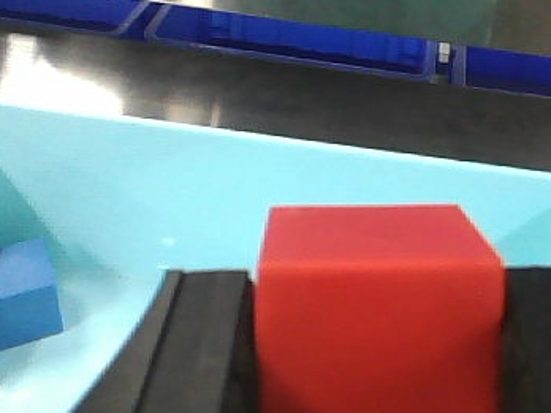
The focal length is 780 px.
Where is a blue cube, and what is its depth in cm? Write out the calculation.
Position in the image: (18, 295)
Opposite edges: (6, 245), (26, 343)
Size in pixels = √((26 − 6)² + (343 − 245)²) = 100 px
Real size ≈ 4.7 cm
Distance from the camera = focal length × real size / size in pixels = 780 × 4.7 / 100 = 36.7 cm
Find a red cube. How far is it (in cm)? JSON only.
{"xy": [376, 341], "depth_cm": 10.1}
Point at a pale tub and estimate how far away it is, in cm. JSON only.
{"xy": [198, 174], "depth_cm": 38.1}
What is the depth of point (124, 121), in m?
0.369
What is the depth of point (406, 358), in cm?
10.2
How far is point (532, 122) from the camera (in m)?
0.586
